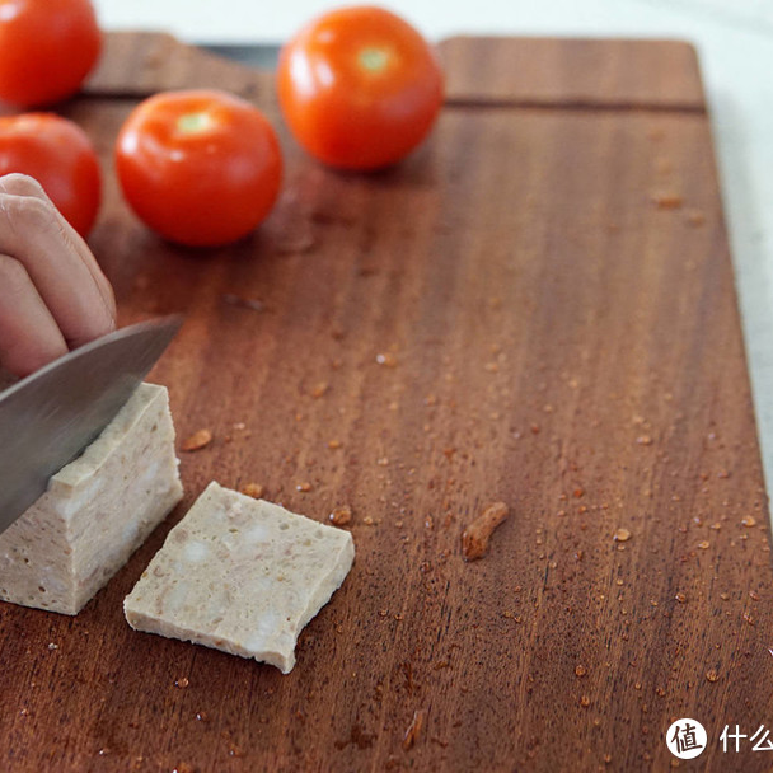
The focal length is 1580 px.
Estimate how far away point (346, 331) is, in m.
0.637
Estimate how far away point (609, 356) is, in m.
0.620
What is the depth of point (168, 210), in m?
0.666
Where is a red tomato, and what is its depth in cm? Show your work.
Position in the image: (198, 167)
Edges: (120, 132), (276, 200)
Size in pixels = √((276 − 120)² + (200 − 132)²) = 170 px
Actual size ≈ 7.2 cm
Depth = focal length × actual size / size in pixels = 1580 × 7.2 / 170 = 66.9 cm
